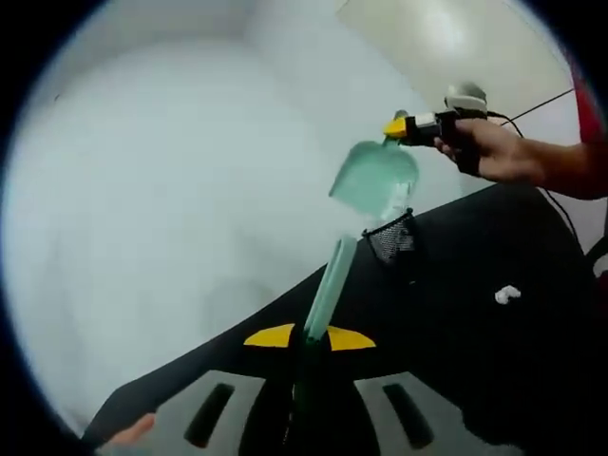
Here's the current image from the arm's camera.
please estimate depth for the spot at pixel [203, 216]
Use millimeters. 559 mm
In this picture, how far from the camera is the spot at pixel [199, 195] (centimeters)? 56.3 cm
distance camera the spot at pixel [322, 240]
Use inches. 30.4 in
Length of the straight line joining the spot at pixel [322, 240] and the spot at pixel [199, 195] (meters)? 0.477 m
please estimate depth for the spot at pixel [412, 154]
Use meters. 0.609 m
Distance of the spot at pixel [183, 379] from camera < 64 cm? yep
